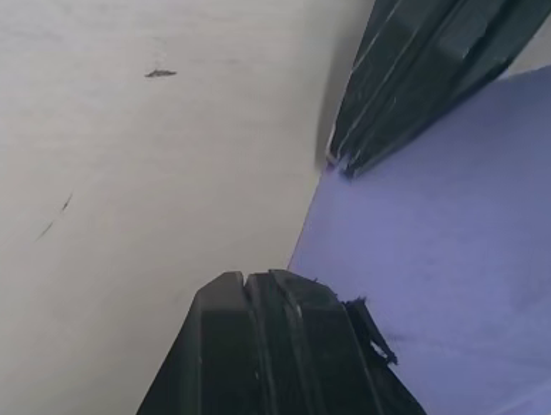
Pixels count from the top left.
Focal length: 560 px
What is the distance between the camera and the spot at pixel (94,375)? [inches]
Approximately 3 in.
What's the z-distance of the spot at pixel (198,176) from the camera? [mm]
I'd say 117 mm.
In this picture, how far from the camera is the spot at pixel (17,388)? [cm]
I'd say 9 cm.
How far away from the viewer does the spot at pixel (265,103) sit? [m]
I'd estimate 0.13 m.
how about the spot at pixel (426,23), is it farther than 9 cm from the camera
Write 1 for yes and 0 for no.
1
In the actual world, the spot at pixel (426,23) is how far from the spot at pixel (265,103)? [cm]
4 cm
